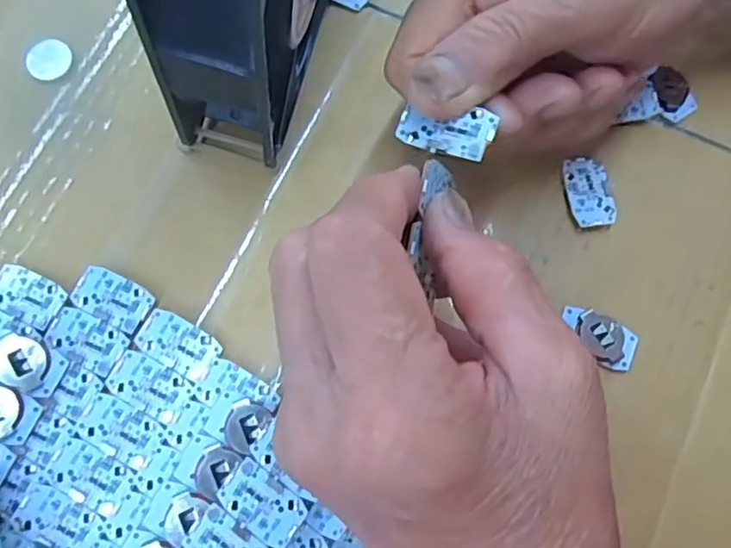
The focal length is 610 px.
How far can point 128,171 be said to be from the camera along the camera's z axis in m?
0.255

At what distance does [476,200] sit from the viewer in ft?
0.833

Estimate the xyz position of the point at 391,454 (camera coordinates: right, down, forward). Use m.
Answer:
(0.005, 0.035, 0.118)

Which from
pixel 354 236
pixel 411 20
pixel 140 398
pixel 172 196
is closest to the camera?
pixel 354 236

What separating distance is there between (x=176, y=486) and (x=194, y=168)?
12.7 cm

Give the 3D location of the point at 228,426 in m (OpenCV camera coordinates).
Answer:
(-0.049, 0.054, 0.215)

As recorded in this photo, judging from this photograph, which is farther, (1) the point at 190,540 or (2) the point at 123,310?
(2) the point at 123,310

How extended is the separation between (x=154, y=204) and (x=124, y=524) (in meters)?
0.123

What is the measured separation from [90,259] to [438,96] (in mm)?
152

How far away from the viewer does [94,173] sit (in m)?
0.255

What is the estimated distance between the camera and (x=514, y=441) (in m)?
0.132

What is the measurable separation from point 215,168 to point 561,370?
17.0cm

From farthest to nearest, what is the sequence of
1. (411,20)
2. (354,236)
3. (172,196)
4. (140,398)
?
(172,196)
(140,398)
(411,20)
(354,236)

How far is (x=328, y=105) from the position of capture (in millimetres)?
262

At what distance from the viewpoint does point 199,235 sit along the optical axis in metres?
0.249

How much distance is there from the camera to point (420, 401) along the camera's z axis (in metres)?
0.119

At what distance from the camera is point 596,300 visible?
0.788 feet

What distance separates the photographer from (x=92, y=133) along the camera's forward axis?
25.8 centimetres

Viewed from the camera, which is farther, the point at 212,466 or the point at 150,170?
the point at 150,170

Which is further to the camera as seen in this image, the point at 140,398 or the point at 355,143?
the point at 355,143

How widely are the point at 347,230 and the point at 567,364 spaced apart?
6.3 centimetres

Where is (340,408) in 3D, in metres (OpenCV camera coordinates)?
(-0.005, 0.028, 0.126)

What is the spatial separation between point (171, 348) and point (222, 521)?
65mm
